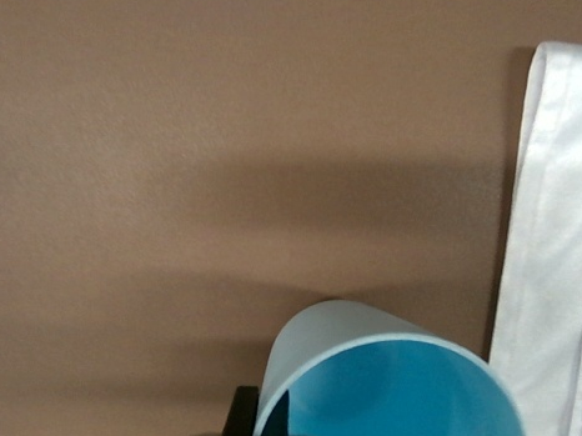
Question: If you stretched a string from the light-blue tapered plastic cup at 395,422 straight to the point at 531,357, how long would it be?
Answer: about 75 millimetres

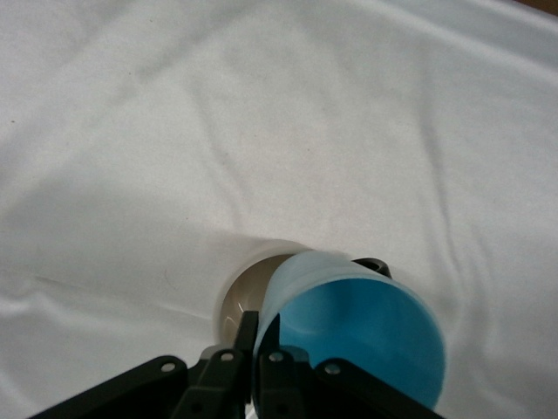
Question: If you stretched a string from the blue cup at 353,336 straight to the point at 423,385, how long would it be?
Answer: about 50 millimetres

